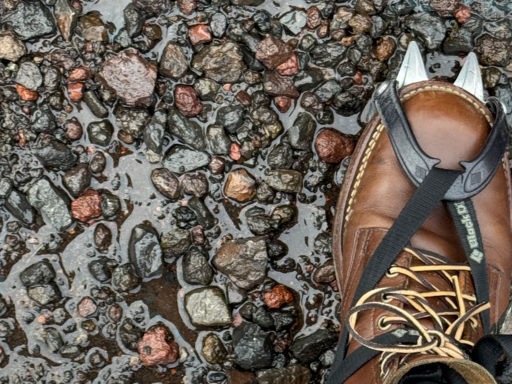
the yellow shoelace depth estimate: 21.4 in
